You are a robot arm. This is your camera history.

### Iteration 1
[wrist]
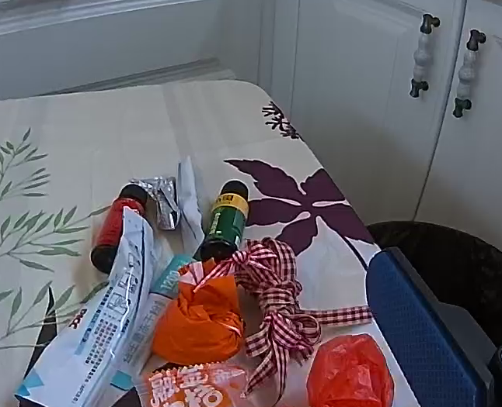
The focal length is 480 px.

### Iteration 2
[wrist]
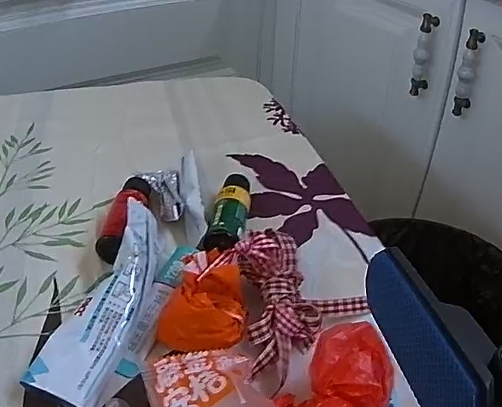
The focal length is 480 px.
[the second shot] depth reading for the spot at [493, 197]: 60.0 centimeters
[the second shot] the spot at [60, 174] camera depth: 35.7 centimeters
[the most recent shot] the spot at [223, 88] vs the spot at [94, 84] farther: The spot at [94, 84]
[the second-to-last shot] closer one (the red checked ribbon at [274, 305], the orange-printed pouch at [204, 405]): The orange-printed pouch
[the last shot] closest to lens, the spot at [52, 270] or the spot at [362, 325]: The spot at [362, 325]
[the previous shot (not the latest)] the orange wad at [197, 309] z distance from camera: 21.9 centimeters
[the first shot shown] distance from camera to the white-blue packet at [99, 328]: 22.3 centimeters
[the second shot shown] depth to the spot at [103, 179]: 35.4 centimeters
